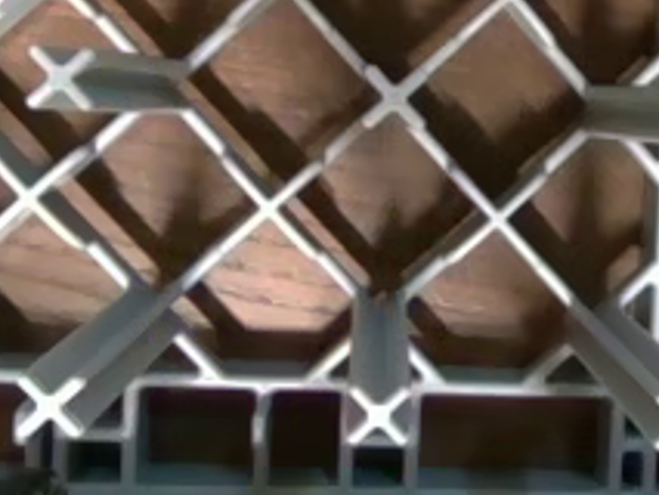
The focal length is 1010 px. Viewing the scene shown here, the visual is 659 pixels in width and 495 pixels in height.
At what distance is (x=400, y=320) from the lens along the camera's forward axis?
9.46 inches

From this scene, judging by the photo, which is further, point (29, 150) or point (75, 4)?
point (29, 150)

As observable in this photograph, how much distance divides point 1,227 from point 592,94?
146mm

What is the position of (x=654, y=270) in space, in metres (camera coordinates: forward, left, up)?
(0.248, -0.083, -0.006)

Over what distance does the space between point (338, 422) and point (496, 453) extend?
42mm

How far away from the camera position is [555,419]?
26.2cm

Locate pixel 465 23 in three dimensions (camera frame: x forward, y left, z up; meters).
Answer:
(0.239, -0.033, 0.054)

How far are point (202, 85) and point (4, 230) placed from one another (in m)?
0.058

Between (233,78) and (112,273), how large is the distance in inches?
2.21

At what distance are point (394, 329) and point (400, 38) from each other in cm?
7.5

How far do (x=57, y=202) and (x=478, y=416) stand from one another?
4.64 inches

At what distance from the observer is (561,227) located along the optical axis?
0.258 metres

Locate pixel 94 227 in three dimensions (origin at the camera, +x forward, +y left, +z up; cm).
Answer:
(26.5, 5.7, 0.6)

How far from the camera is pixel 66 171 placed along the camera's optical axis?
25.8 centimetres

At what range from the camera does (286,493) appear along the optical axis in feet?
0.846

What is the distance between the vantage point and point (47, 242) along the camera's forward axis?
0.871 feet

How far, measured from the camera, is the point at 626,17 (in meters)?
0.250

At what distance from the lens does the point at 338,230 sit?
0.858 feet

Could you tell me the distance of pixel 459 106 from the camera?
255mm
